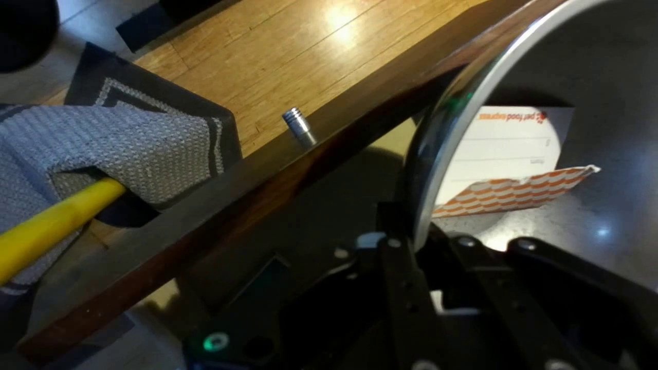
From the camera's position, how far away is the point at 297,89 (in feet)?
3.920

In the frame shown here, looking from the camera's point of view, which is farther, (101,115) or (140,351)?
(140,351)

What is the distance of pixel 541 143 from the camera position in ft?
0.669

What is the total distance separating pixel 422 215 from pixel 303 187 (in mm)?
65

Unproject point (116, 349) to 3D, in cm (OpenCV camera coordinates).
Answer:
(-81.9, 62.0, 144.1)

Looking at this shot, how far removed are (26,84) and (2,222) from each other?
41.0 cm

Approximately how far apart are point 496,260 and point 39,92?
140.4cm

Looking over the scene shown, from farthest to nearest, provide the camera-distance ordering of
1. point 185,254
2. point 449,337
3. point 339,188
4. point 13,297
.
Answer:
1. point 13,297
2. point 339,188
3. point 185,254
4. point 449,337

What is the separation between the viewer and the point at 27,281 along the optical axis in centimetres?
126.3

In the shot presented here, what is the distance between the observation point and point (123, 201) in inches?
47.98

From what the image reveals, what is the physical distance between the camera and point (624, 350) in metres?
0.092

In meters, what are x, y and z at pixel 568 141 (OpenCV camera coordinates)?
(0.131, -0.025, 0.208)

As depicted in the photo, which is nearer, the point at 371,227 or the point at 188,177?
the point at 371,227

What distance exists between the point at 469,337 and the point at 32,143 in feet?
4.056

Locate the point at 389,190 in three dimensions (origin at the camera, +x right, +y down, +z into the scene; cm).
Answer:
(5.0, 0.3, 32.3)

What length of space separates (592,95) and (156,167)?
1114mm

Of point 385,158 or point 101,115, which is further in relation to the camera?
point 101,115

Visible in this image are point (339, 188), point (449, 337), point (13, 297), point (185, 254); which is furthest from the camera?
point (13, 297)

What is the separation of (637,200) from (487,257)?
152 mm

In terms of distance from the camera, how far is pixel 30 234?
0.632 metres

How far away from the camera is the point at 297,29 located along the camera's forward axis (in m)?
1.154

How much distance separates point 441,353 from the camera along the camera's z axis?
73 millimetres

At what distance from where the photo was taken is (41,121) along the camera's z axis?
103.8cm
